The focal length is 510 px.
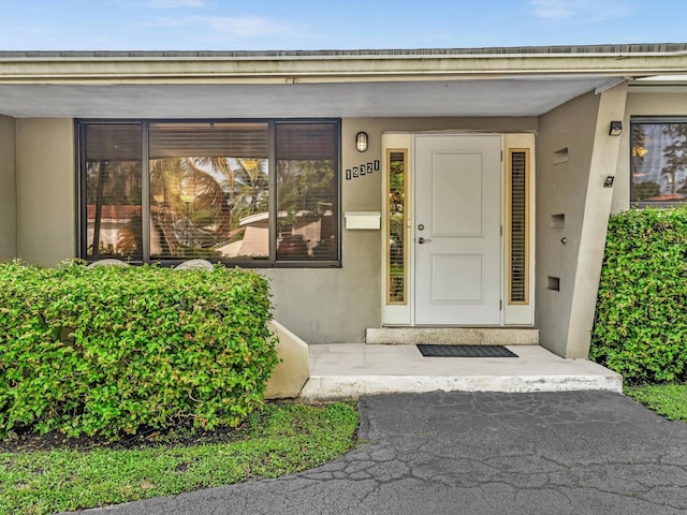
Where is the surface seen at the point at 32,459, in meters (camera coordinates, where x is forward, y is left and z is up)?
(2.97, 1.81, -1.18)

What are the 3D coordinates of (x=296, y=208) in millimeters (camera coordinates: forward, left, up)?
(5613, 515, 539)

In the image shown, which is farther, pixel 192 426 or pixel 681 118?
pixel 681 118

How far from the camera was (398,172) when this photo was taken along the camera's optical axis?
560 centimetres

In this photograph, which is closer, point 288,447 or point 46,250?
point 288,447

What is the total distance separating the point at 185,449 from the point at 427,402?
1818mm

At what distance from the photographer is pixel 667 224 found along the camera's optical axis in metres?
4.40

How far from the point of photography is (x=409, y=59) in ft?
12.8

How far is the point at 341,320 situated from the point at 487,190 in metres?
2.14

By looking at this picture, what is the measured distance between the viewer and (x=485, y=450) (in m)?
3.10

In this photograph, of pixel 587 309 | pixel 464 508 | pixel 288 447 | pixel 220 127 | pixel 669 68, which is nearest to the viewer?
pixel 464 508

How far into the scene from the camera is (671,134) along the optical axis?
511cm

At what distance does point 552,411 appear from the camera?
12.3 feet

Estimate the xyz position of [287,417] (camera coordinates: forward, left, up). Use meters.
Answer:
(3.67, 0.41, -1.16)

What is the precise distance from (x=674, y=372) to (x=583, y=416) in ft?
4.75

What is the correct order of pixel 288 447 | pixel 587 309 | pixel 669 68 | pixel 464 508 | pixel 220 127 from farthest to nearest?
pixel 220 127 → pixel 587 309 → pixel 669 68 → pixel 288 447 → pixel 464 508

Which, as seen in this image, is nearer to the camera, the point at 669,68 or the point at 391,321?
the point at 669,68

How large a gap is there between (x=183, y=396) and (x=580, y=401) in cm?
295

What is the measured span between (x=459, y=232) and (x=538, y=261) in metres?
0.89

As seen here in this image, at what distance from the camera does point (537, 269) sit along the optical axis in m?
5.52

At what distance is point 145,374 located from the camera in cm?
321

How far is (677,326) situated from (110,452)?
14.9 feet

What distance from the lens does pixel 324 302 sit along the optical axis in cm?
556
